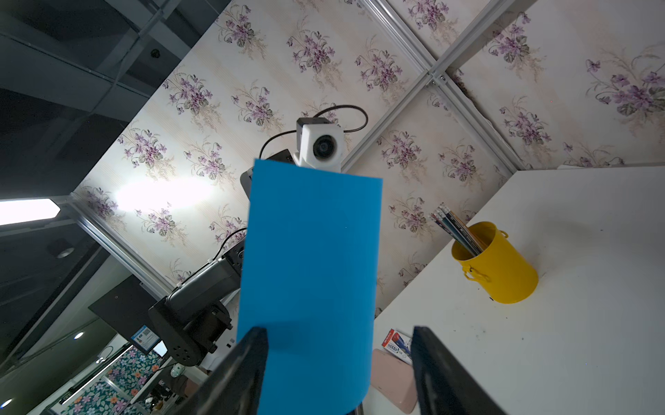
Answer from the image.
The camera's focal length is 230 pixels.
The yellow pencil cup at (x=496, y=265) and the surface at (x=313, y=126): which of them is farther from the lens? yellow pencil cup at (x=496, y=265)
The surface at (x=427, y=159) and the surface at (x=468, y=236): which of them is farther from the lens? surface at (x=427, y=159)
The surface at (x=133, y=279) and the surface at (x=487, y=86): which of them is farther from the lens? surface at (x=133, y=279)
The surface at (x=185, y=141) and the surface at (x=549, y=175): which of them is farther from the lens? surface at (x=185, y=141)
